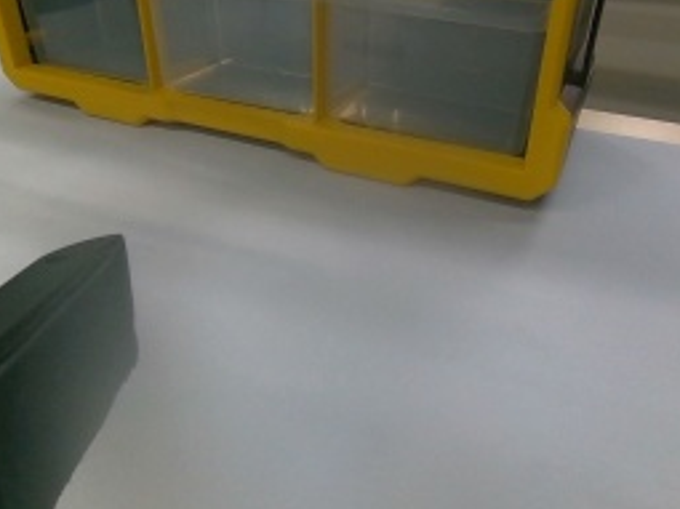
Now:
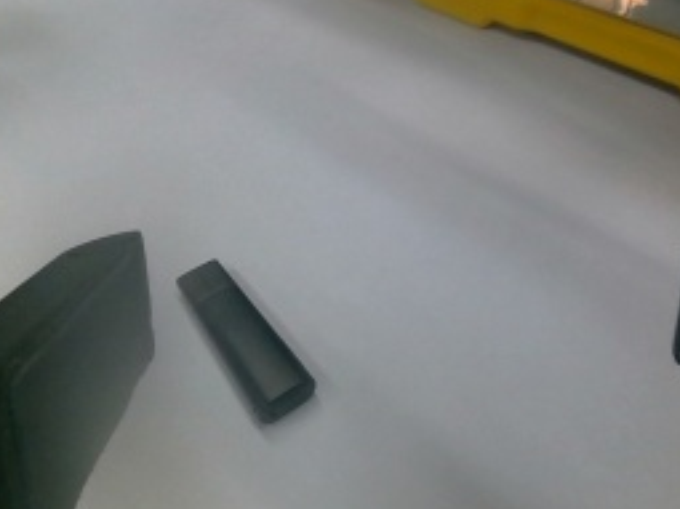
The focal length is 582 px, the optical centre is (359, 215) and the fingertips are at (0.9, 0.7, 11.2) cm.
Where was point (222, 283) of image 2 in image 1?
out of view
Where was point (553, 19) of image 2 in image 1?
[188, 109]
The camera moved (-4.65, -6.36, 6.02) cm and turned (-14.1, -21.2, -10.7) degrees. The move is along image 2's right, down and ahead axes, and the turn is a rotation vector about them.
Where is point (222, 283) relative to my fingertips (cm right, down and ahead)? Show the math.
In image 1: out of view, so can't triangulate
Estimated depth ≈ 19.2 cm
Right of the camera = (x - centre x) · depth / focal length = (222 - 359) · 19.2 / 582 = -4.5 cm
Down from the camera = (y - centre y) · depth / focal length = (283 - 215) · 19.2 / 582 = 2.2 cm
From the fingertips = (right, down, depth) - fingertips = (-4.5, 2.2, 19.2) - (0.9, 0.7, 11.2) = (-5.4, 1.5, 8.0) cm
Between the fingers? no
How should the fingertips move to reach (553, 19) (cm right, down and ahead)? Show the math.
In image 1: (188, 109)
Lens distortion: small
Corrected for the turn = (188, 109) rotated by (14.1, 21.2, 10.7) degrees = (441, -55)
Shift in x = 441 - 553 = -112 px
Pixels from centre = 441 - 359 = 82 px
Depth = (focal length · move right - pixels from centre · move ahead) / shift = (582 · (-4.65) - 82 · 6.02) / (-112) = (-2706.3 - 493.64) / (-112) = -3199.94 / (-112) = 28.6 cm
Right of the camera = (x - centre x) · depth / focal length = (553 - 359) · 28.6 / 582 = 9.5 cm
Down from the camera = (y - centre y) · depth / focal length = (19 - 215) · 28.6 / 582 = -9.6 cm
From the fingertips = (right, down, depth) - fingertips = (9.5, -9.6, 28.6) - (0.9, 0.7, 11.2) = (8.6, -10.3, 17.4) cm
Between the fingers? no
